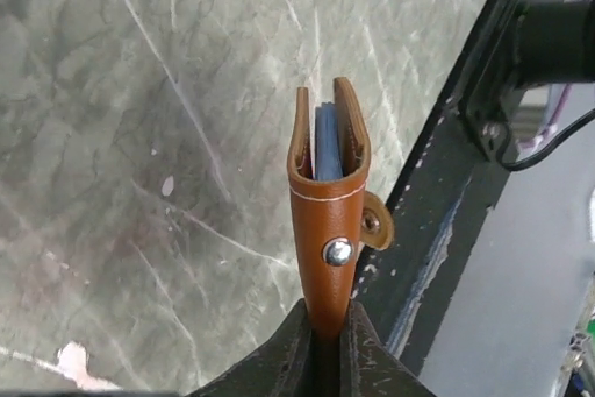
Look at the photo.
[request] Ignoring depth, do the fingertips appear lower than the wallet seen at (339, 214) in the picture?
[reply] yes
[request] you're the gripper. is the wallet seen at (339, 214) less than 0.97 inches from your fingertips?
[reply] no
